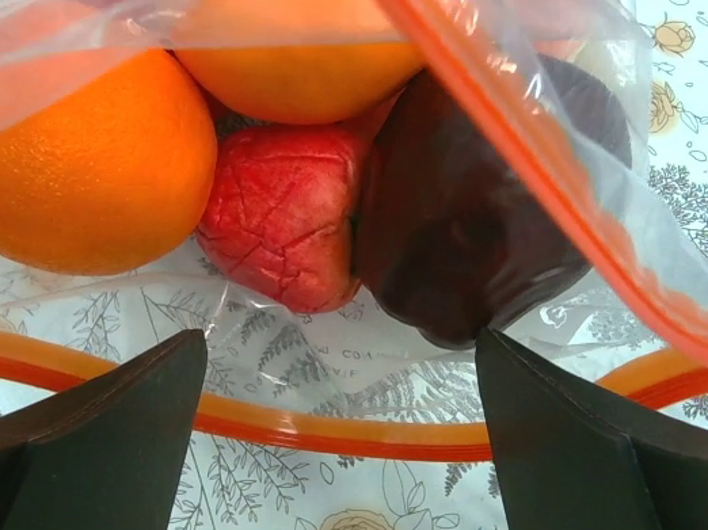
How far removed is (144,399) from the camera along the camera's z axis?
4.12 inches

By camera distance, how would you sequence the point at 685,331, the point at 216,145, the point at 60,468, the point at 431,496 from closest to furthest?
the point at 60,468 < the point at 685,331 < the point at 216,145 < the point at 431,496

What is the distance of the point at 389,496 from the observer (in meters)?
0.21

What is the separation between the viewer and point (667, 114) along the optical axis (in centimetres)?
25.0

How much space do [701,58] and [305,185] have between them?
0.720 ft

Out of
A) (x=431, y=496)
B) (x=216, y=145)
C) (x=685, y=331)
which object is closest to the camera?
(x=685, y=331)

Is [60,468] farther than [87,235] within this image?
No

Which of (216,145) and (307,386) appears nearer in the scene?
(216,145)

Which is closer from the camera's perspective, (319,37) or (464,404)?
(319,37)

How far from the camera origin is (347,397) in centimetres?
21.9

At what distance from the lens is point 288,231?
15.6cm

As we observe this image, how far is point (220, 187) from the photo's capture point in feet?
0.52

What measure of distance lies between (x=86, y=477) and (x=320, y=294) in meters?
0.09

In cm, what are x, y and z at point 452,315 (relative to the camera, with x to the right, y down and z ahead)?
(2.6, 1.3, 14.3)

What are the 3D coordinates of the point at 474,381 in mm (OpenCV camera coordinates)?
(50, 49, 224)

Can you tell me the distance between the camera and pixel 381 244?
149 millimetres

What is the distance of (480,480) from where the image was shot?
0.22 meters

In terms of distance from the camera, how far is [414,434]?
0.17 meters

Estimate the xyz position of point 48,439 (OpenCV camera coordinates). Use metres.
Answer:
(-0.043, 0.024, 0.073)

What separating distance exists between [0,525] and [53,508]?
1.1 centimetres

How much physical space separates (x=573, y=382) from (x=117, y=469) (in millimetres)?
86

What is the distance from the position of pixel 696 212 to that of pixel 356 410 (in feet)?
0.58
